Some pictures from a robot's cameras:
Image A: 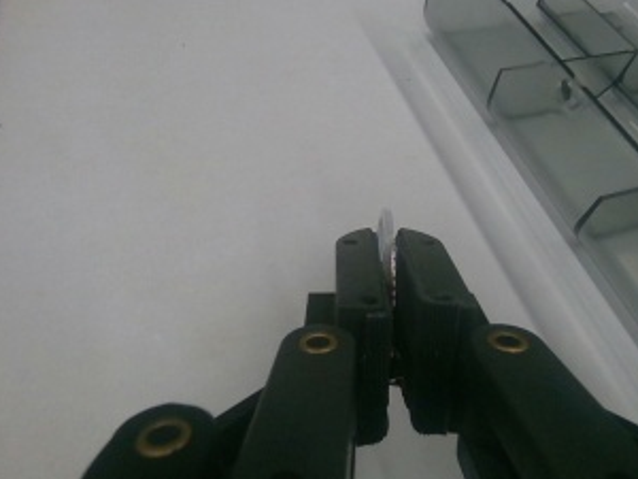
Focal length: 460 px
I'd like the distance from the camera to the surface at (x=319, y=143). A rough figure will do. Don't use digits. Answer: seventeen centimetres
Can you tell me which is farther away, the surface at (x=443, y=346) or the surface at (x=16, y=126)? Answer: the surface at (x=16, y=126)
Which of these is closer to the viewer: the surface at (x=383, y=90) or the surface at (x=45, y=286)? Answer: the surface at (x=45, y=286)
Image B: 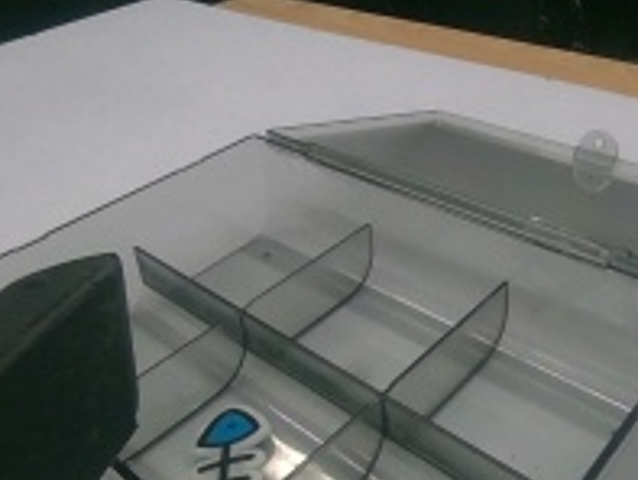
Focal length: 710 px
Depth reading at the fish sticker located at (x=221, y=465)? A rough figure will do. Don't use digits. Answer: twenty centimetres
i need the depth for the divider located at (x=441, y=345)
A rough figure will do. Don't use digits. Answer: twenty centimetres
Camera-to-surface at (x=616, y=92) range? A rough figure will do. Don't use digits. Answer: forty-two centimetres
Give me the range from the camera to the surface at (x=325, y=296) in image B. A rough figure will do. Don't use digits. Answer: twenty-five centimetres
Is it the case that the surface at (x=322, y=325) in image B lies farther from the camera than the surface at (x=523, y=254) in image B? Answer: yes
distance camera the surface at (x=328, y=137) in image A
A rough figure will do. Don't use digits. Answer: seventeen centimetres
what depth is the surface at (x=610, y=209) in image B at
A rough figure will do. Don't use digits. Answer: twenty-nine centimetres
